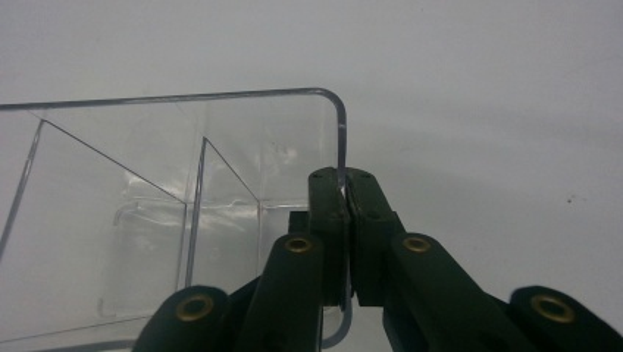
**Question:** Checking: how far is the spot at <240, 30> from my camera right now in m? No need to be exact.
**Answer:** 0.22

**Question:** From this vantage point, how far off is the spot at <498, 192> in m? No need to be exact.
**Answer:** 0.17

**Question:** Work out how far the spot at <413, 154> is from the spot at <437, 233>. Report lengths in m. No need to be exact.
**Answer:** 0.04

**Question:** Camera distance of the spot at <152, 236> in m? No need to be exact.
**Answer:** 0.18

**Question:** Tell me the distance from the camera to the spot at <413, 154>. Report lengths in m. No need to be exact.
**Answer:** 0.18

